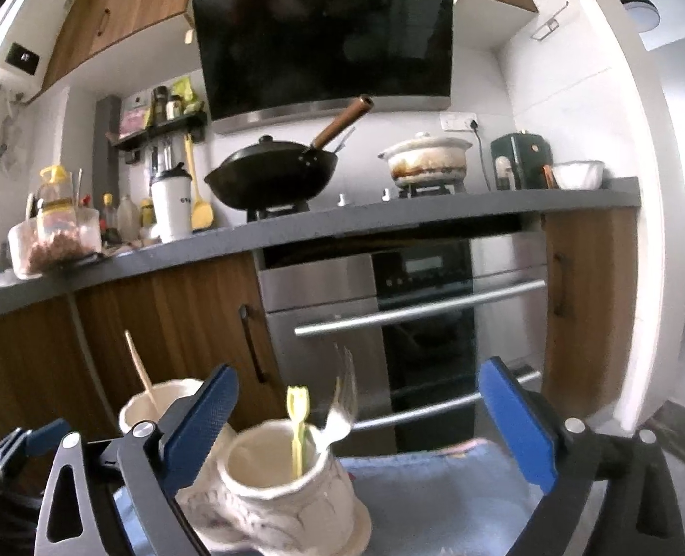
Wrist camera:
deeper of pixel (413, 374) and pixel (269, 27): Pixel (269, 27)
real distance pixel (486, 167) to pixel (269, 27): 98.5 cm
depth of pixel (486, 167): 107.8 cm
